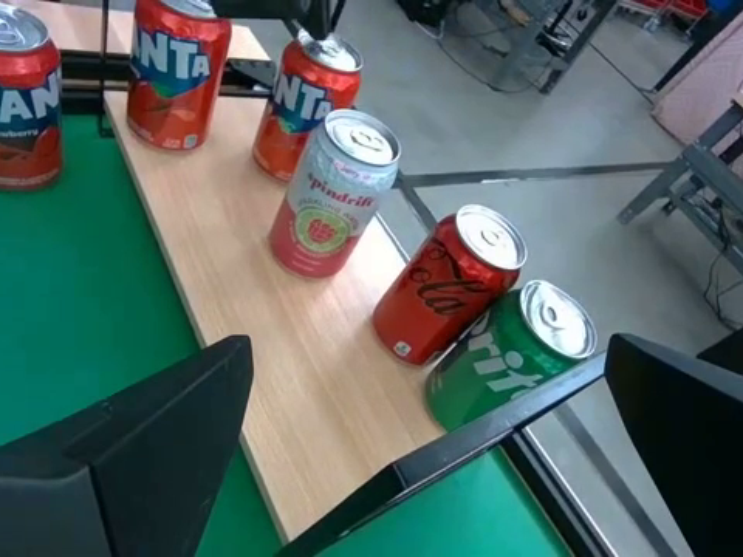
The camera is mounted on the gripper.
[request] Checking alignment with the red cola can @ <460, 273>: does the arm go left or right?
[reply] Right
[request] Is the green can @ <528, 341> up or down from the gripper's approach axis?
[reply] Down
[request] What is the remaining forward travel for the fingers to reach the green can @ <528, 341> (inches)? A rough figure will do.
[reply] About 6in
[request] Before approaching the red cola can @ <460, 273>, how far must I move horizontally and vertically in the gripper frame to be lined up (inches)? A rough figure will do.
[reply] Right 1in, then down 2in
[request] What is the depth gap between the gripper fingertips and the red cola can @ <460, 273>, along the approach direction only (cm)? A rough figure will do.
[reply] About 20cm
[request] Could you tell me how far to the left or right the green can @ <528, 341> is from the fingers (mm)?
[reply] Right 68mm
